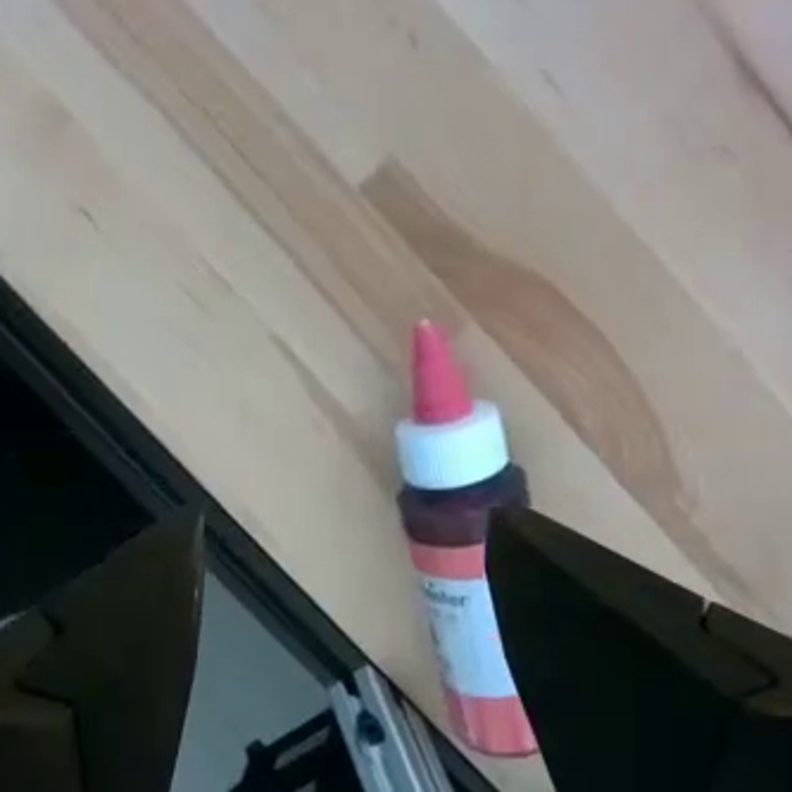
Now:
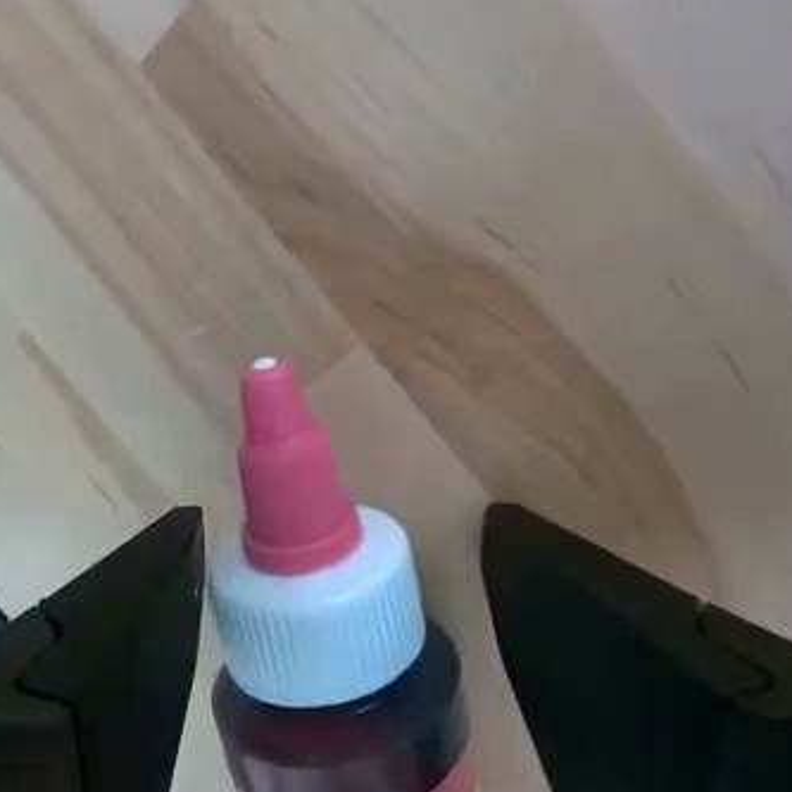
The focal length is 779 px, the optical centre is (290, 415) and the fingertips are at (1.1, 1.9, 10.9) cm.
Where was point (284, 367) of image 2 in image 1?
[434, 327]
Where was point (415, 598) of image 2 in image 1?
[501, 437]
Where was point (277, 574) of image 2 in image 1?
[431, 426]
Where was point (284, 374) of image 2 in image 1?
[435, 331]
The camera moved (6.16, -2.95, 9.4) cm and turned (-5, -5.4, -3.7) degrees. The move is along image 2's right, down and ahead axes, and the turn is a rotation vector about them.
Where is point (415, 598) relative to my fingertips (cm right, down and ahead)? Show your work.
Match in image 1: (501, 437)
Lens distortion: small
With the camera's turn undone = (501, 437) rotated by (5, 5.4, 3.7) degrees = (583, 385)
Parallax in y = 385 − 598 = -213 px
Pixels from centre = 385 − 415 = -30 px
Depth = (focal length × move down − pixels from centre × move ahead) / parallax = (779 × (-2.95) − (-30) × 9.4) / (-213) = (-2298.05 − (-282)) / (-213) = -2016.05 / (-213) = 9.5 cm
Right of the camera = (x − centre x) × depth / focal length = (415 − 290) × 9.5 / 779 = 1.5 cm
Down from the camera = (y − centre y) × depth / focal length = (598 − 415) × 9.5 / 779 = 2.2 cm
Offset = (right, down, depth) − fingertips = (1.5, 2.2, 9.5) − (1.1, 1.9, 10.9) = (0.4, 0.3, -1.4) cm
Between the fingers? yes
